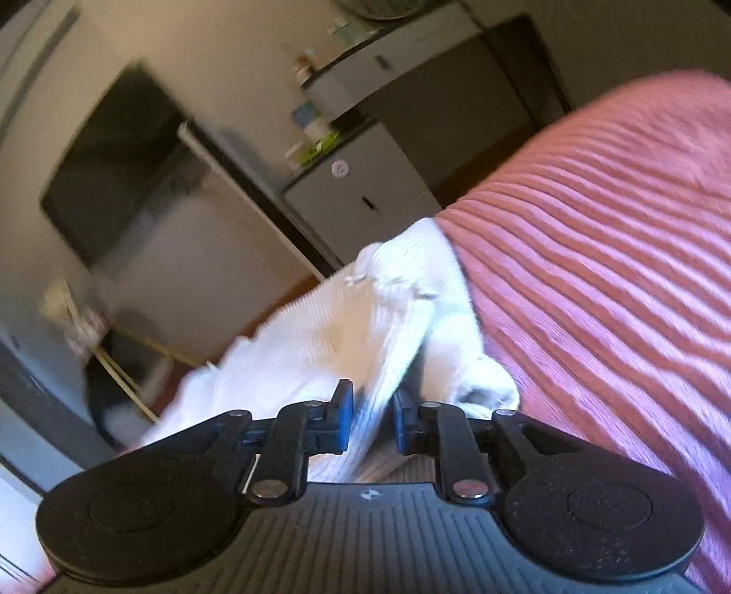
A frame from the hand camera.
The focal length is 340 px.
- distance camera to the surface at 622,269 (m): 0.117
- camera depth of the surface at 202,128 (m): 1.022
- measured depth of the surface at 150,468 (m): 0.055
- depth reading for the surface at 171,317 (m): 1.659
